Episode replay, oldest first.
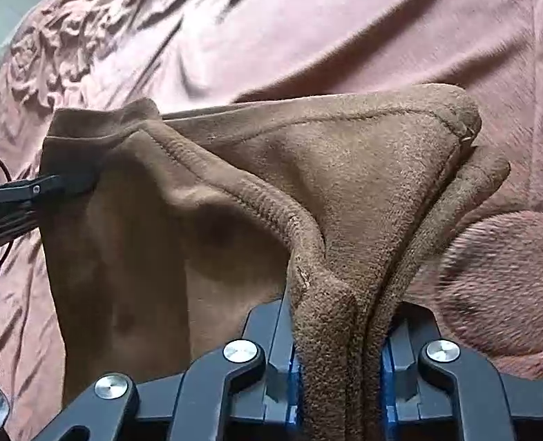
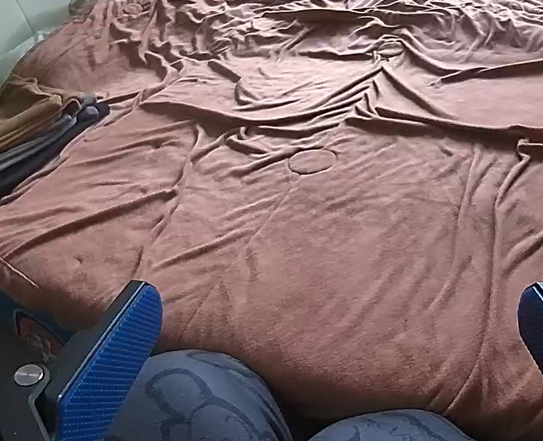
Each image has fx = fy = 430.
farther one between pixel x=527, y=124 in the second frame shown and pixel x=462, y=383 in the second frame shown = Pixel x=527, y=124 in the second frame shown
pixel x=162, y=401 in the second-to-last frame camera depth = 0.076 metres
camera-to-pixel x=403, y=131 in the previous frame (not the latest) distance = 0.112 metres
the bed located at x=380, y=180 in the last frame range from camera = 0.324 metres
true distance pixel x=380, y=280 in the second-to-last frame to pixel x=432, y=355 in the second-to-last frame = 0.021 metres
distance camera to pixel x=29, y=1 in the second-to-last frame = 1.221 metres
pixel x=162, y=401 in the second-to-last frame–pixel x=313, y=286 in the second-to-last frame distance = 0.040 metres
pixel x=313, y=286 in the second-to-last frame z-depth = 0.094 metres
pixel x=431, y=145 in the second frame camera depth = 0.347 metres
